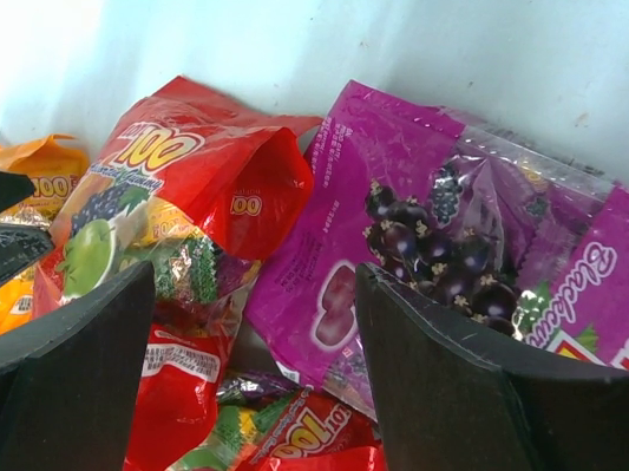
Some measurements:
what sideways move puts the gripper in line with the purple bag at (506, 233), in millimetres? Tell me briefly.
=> Best guess: 89 millimeters right.
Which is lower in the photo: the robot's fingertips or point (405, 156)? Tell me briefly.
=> The robot's fingertips are lower in the photo.
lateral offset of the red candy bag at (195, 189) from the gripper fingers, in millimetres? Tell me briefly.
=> 25 millimeters left, more or less.
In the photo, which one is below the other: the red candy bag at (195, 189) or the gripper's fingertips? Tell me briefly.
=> In the photo, the gripper's fingertips are below the red candy bag at (195, 189).
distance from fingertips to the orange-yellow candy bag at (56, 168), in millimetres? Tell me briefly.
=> About 237 millimeters straight-line.
